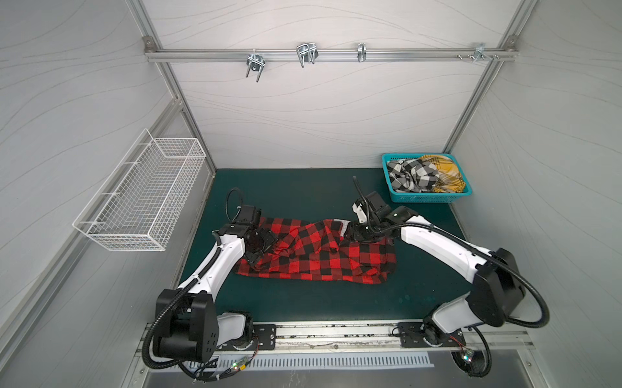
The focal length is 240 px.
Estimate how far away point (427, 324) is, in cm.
67.9
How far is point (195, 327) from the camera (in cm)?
40.4
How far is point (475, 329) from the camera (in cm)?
72.6
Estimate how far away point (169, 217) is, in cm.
62.1
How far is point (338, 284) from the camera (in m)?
0.87
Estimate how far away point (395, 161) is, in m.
1.18
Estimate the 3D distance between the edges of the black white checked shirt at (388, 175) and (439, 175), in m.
0.22
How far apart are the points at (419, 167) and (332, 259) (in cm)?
58.1
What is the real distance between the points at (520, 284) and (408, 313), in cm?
44.6
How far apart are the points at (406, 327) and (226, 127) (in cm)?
105.2
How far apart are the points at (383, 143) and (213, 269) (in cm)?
96.1
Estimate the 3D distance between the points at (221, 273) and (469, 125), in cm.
112.9
